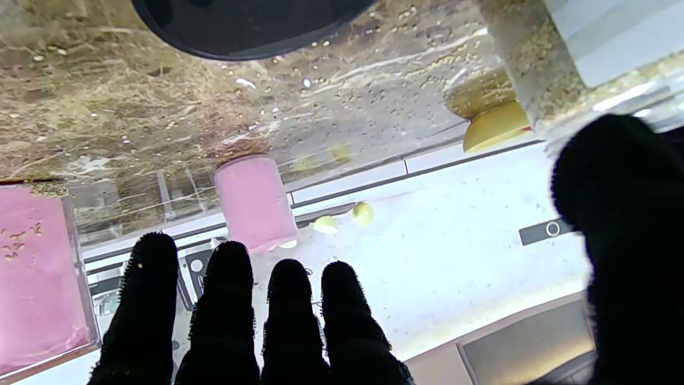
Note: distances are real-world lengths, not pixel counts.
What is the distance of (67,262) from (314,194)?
477 mm

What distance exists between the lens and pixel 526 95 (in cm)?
16.5

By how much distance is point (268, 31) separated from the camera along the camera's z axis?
12.5 centimetres

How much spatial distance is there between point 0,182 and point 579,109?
0.29m

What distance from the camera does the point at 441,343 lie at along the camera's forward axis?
702 mm

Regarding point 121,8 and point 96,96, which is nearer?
point 121,8

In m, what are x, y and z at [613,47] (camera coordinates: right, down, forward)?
(0.092, -0.049, 0.132)

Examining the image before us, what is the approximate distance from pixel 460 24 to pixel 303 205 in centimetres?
50.6

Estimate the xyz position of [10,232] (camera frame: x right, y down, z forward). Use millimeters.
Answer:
(-188, 23, 182)

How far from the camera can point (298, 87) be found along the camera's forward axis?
0.21m

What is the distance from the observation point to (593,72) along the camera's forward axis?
0.446ft

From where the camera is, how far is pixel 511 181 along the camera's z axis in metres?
0.78

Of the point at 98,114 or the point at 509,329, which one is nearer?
the point at 98,114

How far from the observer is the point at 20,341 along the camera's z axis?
0.578ft

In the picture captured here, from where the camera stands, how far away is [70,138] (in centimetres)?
16.9

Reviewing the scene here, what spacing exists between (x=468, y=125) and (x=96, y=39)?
0.48 metres

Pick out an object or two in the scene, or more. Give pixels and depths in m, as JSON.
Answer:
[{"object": "jar", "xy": [581, 34], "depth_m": 0.137}, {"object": "lid", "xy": [259, 0], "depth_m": 0.109}, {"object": "pink container", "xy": [16, 276], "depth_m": 0.181}]

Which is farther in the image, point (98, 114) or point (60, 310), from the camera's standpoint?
point (60, 310)
